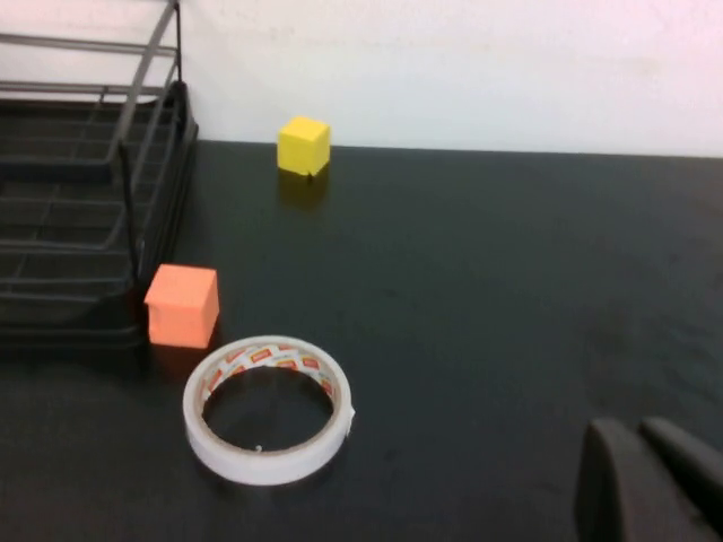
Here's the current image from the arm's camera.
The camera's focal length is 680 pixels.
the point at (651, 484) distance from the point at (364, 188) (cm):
54
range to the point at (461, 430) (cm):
42
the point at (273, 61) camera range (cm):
65
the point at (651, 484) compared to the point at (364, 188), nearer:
point at (651, 484)
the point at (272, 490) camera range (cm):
38
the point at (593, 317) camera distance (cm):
51
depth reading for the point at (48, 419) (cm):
40
